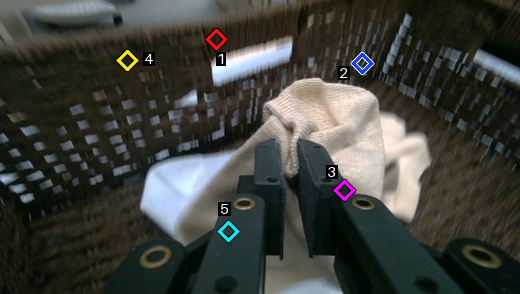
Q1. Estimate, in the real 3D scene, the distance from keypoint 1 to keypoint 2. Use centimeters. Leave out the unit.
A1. 18.3

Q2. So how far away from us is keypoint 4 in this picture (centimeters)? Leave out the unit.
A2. 15.5

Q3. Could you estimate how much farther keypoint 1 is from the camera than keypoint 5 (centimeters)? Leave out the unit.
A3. 11.6

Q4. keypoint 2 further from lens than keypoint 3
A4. yep

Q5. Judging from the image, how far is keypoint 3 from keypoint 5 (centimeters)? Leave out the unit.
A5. 3.6

